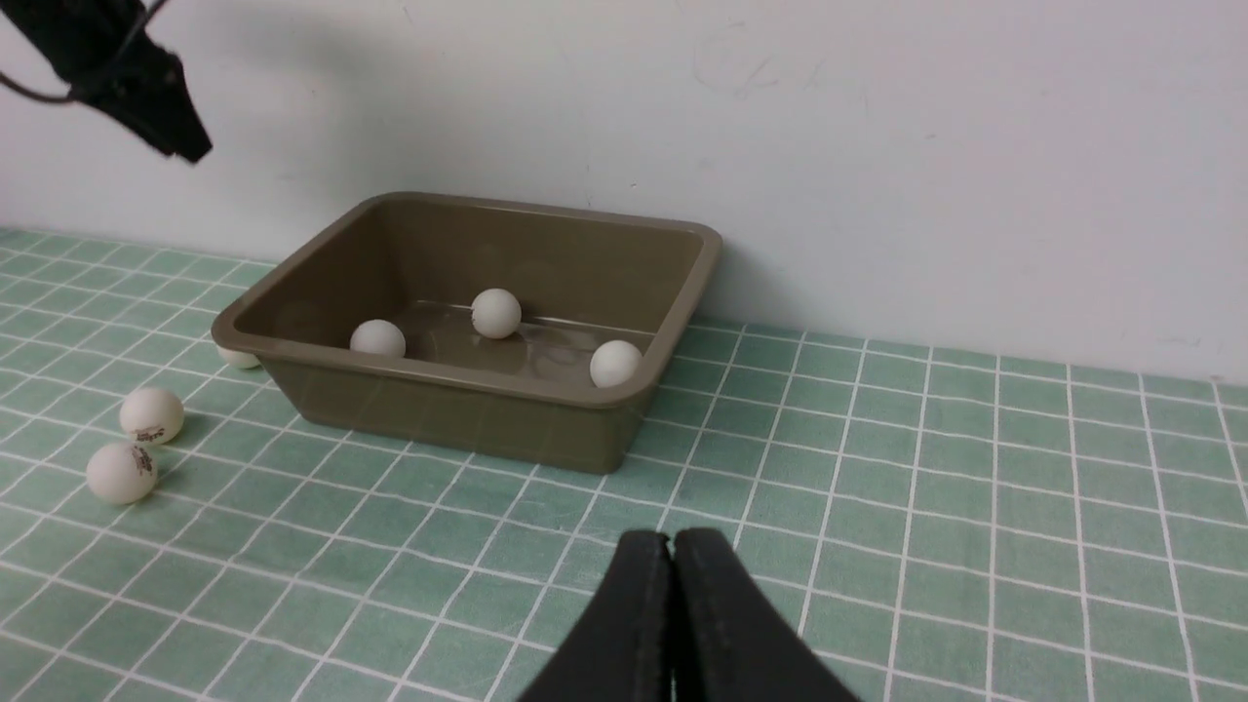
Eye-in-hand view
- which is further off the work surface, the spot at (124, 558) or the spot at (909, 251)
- the spot at (909, 251)
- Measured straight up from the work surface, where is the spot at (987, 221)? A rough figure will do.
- ~110 millimetres
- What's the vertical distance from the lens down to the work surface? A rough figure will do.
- ~403 millimetres
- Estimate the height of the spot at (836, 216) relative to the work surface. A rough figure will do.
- ~103 millimetres
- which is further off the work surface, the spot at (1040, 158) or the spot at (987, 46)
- the spot at (987, 46)
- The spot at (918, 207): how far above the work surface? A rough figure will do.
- ~117 millimetres
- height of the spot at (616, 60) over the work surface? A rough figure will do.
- ~210 millimetres
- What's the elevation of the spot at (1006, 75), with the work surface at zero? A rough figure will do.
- ~213 millimetres
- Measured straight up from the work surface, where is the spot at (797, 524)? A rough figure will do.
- ~0 millimetres
